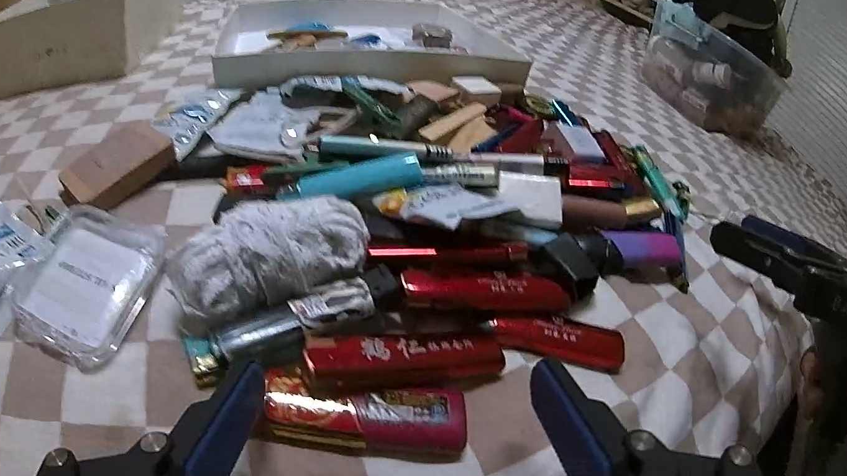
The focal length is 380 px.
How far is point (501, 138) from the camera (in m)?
0.254
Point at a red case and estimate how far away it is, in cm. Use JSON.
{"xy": [341, 363], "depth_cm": 12.7}
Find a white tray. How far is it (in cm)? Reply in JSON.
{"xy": [237, 66], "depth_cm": 26.7}
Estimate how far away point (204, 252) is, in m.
0.133
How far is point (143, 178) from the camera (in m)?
0.195
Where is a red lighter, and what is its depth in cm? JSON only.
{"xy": [493, 290], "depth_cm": 16.4}
